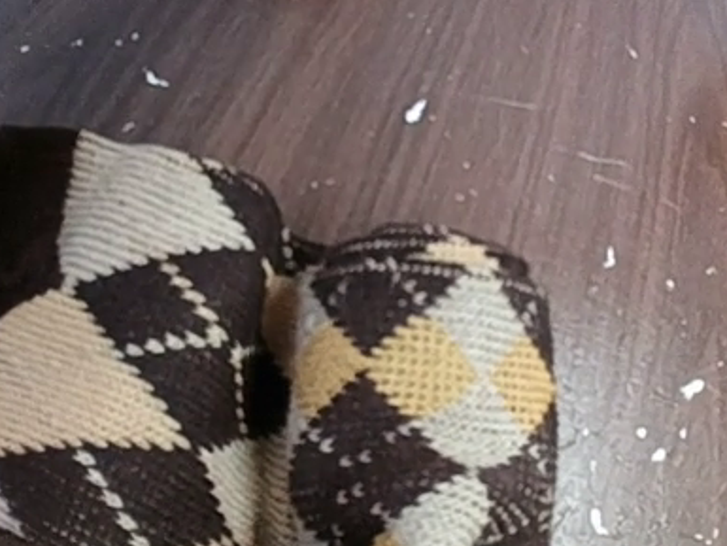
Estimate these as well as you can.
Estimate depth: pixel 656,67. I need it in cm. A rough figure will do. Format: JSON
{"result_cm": 20}
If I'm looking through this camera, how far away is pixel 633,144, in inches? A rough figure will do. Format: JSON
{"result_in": 7}
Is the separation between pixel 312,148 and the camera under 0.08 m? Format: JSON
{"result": false}
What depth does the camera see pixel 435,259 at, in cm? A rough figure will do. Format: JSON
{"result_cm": 10}
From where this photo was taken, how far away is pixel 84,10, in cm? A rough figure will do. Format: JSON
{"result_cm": 15}
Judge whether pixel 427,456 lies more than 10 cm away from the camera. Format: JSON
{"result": false}
